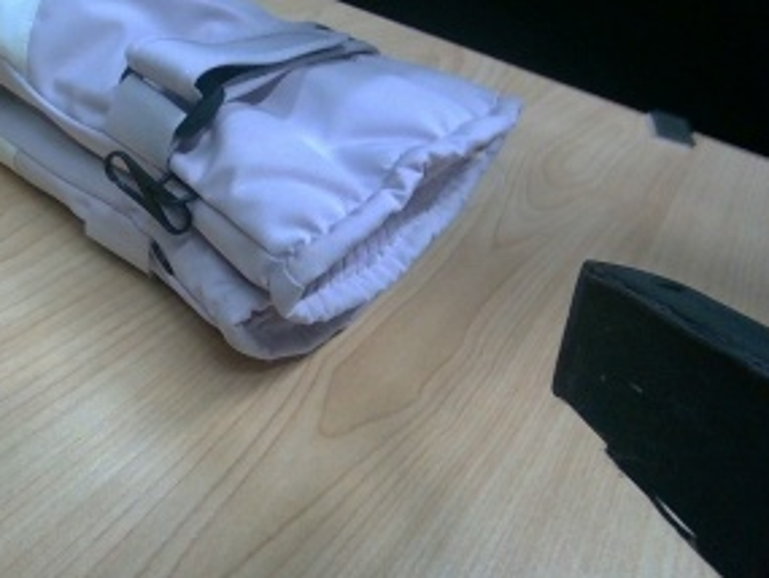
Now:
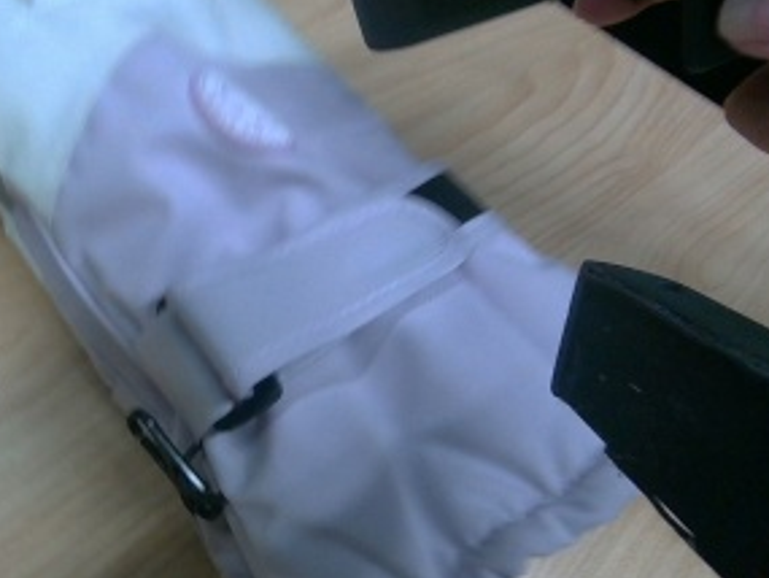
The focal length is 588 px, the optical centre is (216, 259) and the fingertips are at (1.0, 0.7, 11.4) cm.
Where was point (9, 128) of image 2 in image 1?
out of view
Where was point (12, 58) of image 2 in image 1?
out of view
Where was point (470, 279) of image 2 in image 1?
[355, 62]
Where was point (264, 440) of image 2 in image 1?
[217, 140]
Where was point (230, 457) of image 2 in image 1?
[195, 162]
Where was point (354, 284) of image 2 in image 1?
[271, 45]
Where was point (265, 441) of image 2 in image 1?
[218, 140]
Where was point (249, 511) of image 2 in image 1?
[215, 186]
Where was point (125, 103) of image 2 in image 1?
out of view
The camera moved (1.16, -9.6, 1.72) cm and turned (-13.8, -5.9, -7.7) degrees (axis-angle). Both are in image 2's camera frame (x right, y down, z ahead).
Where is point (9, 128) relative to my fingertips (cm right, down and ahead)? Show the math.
Same point in image 1: out of view, so can't triangulate
Depth: about 14.6 cm
Right of the camera = (x - centre x) * depth / focal length = (9 - 216) * 14.6 / 588 = -5.1 cm
Down from the camera = (y - centre y) * depth / focal length = (128 - 259) * 14.6 / 588 = -3.3 cm
Offset = (right, down, depth) - fingertips = (-5.1, -3.3, 14.6) - (1.0, 0.7, 11.4) = (-6.1, -4.0, 3.2) cm
Would the fingertips close on that exact spot? no
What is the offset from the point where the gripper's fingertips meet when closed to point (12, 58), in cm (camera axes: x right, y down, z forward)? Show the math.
Same point in image 1: out of view, so can't triangulate
Depth: about 14.9 cm
Right of the camera = (x - centre x) * depth / focal length = (12 - 216) * 14.9 / 588 = -5.2 cm
Down from the camera = (y - centre y) * depth / focal length = (58 - 259) * 14.9 / 588 = -5.1 cm
Offset = (right, down, depth) - fingertips = (-5.2, -5.1, 14.9) - (1.0, 0.7, 11.4) = (-6.2, -5.8, 3.5) cm
Would the fingertips close on that exact spot? no
